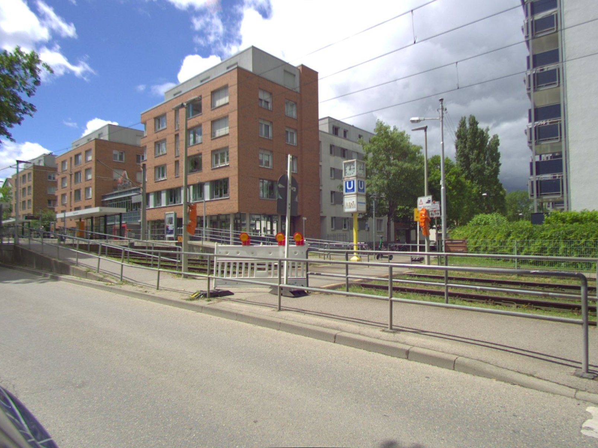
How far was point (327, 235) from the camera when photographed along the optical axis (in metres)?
43.6

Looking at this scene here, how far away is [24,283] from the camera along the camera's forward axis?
11857 mm

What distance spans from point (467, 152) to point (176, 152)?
53.0 m

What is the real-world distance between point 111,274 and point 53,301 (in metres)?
2.87

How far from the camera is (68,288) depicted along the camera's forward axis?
33.6 ft

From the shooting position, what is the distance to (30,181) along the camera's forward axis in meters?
79.7

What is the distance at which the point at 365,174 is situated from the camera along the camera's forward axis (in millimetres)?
17569

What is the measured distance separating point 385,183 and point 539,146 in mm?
16612

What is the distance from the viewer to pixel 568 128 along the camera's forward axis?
17245mm

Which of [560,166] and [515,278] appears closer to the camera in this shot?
[515,278]

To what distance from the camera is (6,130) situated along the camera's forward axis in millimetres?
23943

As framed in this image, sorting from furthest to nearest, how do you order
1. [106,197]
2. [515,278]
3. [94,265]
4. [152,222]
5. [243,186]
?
[106,197]
[152,222]
[243,186]
[94,265]
[515,278]

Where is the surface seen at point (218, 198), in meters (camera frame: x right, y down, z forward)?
(-7.46, -2.35, 35.02)

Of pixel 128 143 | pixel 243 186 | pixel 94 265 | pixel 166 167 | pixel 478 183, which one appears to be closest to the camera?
pixel 94 265

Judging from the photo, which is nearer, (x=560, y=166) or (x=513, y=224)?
(x=513, y=224)

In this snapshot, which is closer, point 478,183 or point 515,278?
point 515,278

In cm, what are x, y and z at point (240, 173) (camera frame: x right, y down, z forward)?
(-510, -439, 3300)

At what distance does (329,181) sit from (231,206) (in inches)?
593

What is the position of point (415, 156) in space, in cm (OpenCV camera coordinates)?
(1272, -717, 4017)

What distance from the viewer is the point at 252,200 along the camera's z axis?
3386 cm

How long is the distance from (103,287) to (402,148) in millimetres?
32817

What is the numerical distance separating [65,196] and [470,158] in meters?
71.7

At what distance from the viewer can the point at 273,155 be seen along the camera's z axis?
36.0 metres
